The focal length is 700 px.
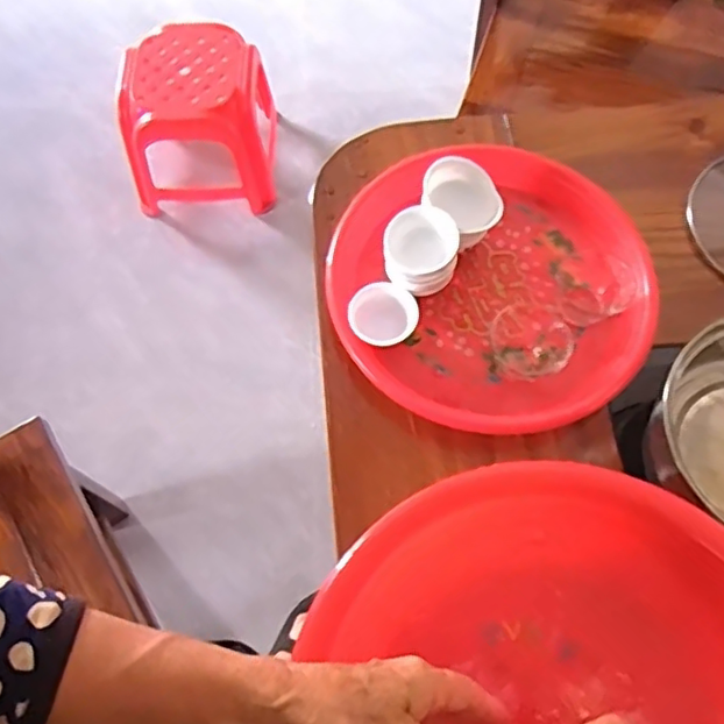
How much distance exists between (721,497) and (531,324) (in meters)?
0.18

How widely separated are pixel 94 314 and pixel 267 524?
0.56 m

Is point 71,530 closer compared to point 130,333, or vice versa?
point 71,530

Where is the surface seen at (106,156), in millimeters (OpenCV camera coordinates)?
(-573, -461, 1522)

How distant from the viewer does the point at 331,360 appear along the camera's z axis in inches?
22.13

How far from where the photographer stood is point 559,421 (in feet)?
1.72

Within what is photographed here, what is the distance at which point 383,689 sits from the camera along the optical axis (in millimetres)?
343

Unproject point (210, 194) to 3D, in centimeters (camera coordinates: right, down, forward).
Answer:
(-32.0, -35.2, 144.1)

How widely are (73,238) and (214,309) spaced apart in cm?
37.9

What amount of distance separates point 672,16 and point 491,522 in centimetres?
110.5

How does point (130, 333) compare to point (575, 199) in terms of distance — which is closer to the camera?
point (575, 199)

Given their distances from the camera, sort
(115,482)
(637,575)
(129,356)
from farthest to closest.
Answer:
(129,356), (115,482), (637,575)

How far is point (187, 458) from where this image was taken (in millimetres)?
1245

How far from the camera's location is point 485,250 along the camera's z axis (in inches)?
23.73

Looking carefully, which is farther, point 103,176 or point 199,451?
point 103,176

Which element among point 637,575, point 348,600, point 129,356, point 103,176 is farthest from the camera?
point 103,176

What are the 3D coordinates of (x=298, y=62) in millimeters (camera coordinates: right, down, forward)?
(-154, -724, 1654)

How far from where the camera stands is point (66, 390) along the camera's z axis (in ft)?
4.36

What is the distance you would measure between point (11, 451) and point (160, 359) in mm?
517

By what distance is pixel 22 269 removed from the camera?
1.46 meters

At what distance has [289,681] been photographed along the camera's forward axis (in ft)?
1.08

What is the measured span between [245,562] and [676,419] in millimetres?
912

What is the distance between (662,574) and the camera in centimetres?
44.5
